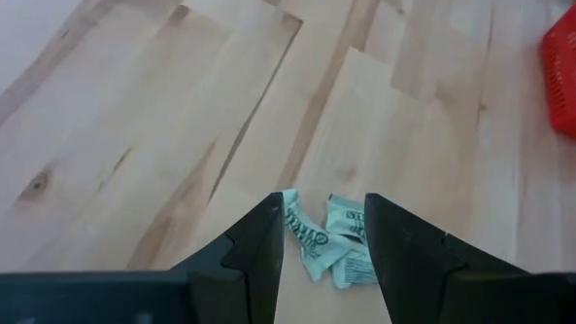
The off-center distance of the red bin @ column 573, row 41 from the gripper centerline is 0.26 m to the right.
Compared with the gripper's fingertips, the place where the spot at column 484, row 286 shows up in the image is lower.
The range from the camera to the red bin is 0.31 m.
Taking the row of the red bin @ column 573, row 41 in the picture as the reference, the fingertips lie below it.
